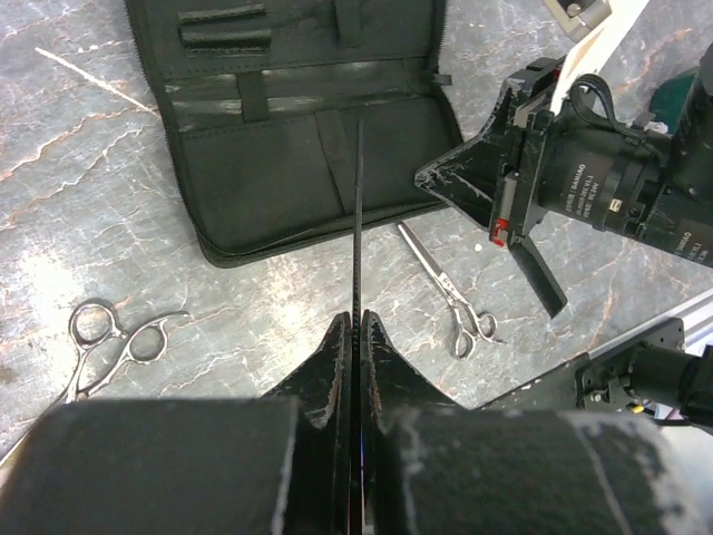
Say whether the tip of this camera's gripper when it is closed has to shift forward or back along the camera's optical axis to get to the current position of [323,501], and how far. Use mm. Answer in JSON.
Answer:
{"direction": "back", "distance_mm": 93}

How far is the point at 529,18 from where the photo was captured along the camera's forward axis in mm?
405

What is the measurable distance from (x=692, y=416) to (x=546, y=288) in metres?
0.194

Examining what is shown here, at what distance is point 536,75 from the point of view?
235 mm

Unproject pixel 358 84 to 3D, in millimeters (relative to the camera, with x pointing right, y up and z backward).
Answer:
(-4, 136, -320)

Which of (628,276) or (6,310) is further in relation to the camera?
(628,276)

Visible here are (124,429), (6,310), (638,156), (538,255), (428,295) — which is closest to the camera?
(124,429)

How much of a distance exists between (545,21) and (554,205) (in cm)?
26.5

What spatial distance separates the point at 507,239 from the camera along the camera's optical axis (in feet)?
0.897

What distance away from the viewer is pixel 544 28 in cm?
41.5

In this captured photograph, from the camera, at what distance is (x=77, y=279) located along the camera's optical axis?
0.258m

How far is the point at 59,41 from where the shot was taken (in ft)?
0.802

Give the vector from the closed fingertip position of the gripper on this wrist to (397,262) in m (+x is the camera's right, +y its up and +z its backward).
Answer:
(0.030, 0.024, -0.211)

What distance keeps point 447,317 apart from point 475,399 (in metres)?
0.090

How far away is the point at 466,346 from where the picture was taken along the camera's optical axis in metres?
0.400

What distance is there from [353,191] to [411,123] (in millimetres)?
77

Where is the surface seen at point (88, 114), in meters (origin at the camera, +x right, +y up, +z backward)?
(-0.161, 0.091, -0.254)

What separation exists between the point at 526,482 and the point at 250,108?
29.7cm

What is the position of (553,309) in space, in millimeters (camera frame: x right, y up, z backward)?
(196, -42, -449)

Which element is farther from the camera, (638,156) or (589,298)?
(589,298)

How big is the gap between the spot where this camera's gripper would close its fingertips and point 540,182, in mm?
157

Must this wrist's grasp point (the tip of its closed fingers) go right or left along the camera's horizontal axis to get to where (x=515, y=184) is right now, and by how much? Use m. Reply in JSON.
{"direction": "right", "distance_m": 0.089}

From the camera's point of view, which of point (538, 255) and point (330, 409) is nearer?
point (330, 409)

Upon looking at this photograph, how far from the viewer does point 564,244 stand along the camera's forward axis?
45.2 centimetres

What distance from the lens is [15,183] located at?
24.1 cm

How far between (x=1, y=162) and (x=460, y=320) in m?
0.338

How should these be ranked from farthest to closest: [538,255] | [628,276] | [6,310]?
[628,276]
[538,255]
[6,310]
